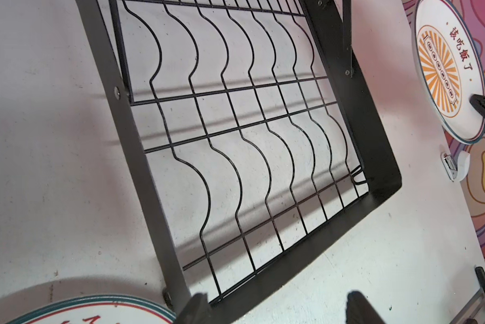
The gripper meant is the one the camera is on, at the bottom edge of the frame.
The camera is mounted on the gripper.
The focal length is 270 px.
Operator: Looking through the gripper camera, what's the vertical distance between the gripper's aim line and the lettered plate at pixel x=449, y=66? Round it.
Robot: Up 2 cm
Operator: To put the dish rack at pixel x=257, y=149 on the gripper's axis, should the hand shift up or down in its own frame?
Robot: Down
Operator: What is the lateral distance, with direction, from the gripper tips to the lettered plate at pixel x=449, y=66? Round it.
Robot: Right 25 cm
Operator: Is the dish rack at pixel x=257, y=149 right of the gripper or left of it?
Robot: Left
